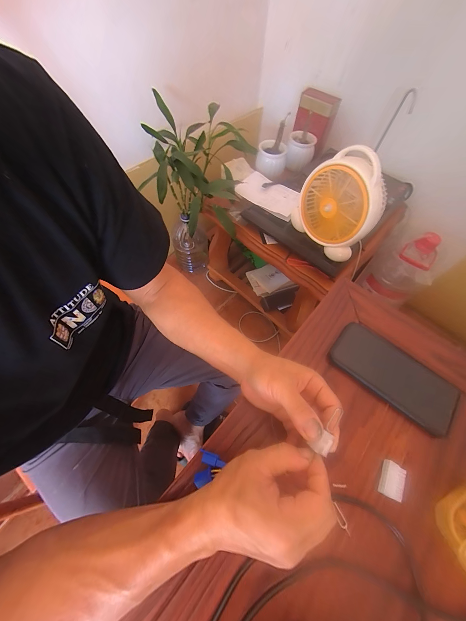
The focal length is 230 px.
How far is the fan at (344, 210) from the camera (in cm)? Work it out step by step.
Endpoints: (377, 154), (309, 238)
Actual size ~ 28.5 cm
Apparent size = sqrt((377 - 309)**2 + (238 - 154)**2) = 108 px
Depth = focal length * actual size / apparent size = 230 * 28.5 / 108 = 60.7 cm
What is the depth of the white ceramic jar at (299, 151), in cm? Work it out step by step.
Endpoints: (298, 130), (298, 171)
Actual size ~ 15.9 cm
Apparent size = 171 - 130 = 41 px
Depth = focal length * actual size / apparent size = 230 * 15.9 / 41 = 89.2 cm
